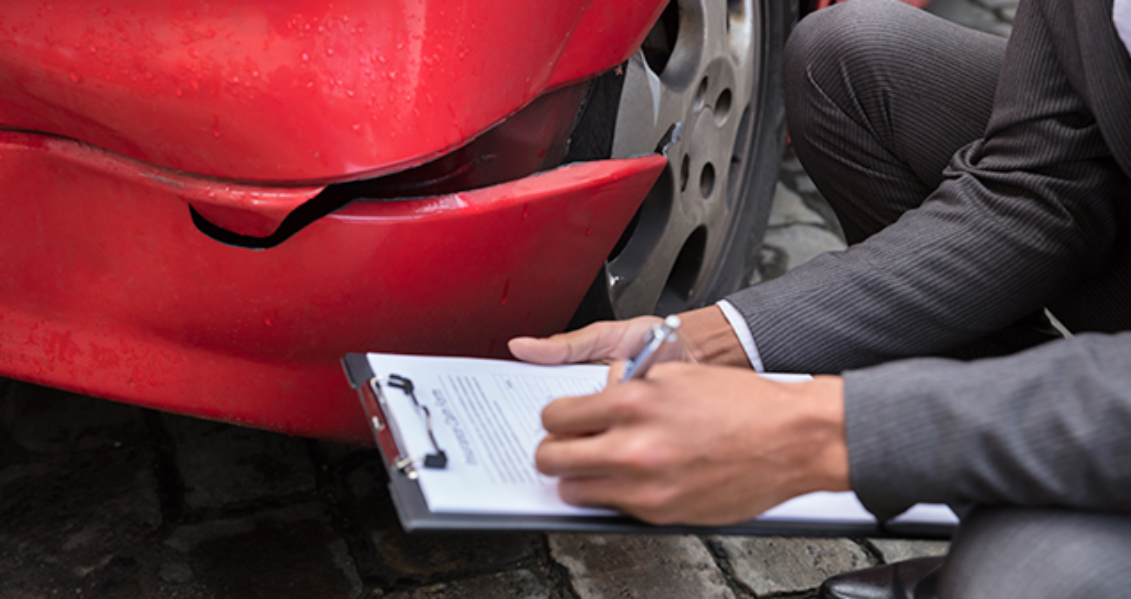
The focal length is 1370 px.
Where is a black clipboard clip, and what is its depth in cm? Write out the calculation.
Pixel: (396, 433)
Opposite edges: (382, 376), (424, 466)
Apparent span = √((424 - 382)² + (466 - 376)²) = 99 px
Real span ≈ 4.8 cm
Depth = focal length · real span / apparent span = 1370 · 4.8 / 99 = 66.4 cm
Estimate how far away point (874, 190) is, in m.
1.067
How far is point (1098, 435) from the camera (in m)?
0.645
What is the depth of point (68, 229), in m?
0.756
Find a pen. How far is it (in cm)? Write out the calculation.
Pixel: (651, 348)
Opposite edges: (623, 381), (676, 316)
Apparent span = √((676 - 623)² + (381 - 316)²) = 84 px
Real span ≈ 4.0 cm
Depth = focal length · real span / apparent span = 1370 · 4.0 / 84 = 65.2 cm
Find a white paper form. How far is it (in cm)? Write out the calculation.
Pixel: (513, 435)
Opposite edges: (390, 408), (954, 520)
Apparent span = √((954 - 390)² + (520 - 408)²) = 575 px
Real span ≈ 29.4 cm
Depth = focal length · real span / apparent span = 1370 · 29.4 / 575 = 70.0 cm
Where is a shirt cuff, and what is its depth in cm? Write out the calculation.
Pixel: (741, 334)
Opposite edges: (724, 300), (763, 371)
Apparent span = √((763 - 724)² + (371 - 300)²) = 81 px
Real span ≈ 5.3 cm
Depth = focal length · real span / apparent span = 1370 · 5.3 / 81 = 89.6 cm
